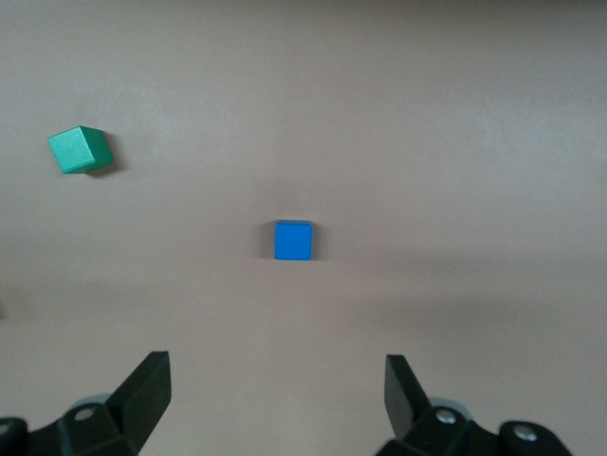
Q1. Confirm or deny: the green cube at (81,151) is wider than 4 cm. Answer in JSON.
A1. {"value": true}

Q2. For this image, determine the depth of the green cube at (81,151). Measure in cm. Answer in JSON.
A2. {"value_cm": 47.6}

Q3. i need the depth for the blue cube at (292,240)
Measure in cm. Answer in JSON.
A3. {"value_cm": 49.6}

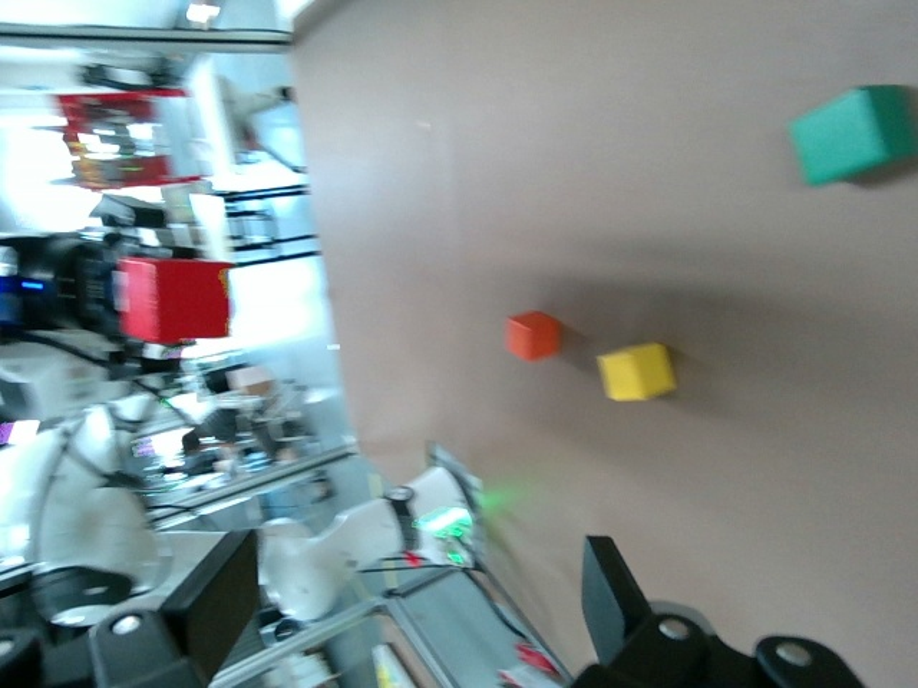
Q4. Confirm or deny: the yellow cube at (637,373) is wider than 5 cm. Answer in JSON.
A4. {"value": true}

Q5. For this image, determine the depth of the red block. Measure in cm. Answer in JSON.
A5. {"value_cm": 36.3}

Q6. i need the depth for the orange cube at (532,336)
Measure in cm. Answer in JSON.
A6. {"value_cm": 73.2}

